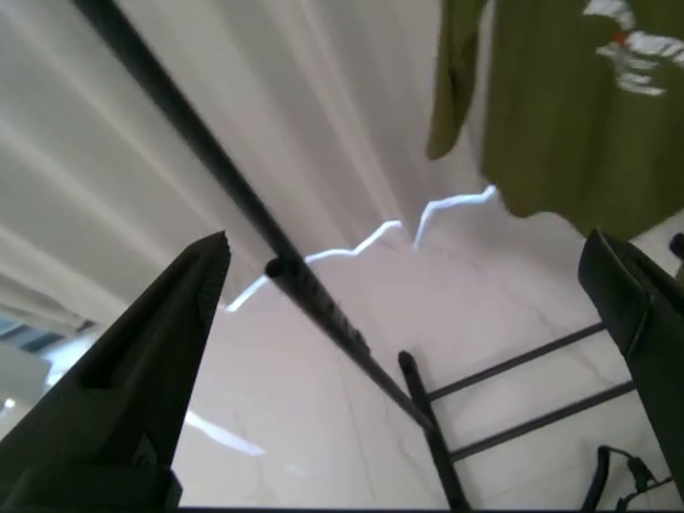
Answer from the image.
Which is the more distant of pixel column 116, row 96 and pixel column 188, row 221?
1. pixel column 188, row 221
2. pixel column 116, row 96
1

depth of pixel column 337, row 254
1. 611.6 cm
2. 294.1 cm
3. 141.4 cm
3

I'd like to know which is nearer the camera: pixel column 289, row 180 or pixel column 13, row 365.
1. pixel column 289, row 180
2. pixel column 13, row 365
1

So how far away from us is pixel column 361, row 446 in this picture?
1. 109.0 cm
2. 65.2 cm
1

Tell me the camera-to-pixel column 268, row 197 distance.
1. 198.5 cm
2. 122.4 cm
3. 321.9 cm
2

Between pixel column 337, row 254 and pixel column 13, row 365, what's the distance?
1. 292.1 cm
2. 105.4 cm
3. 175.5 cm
2

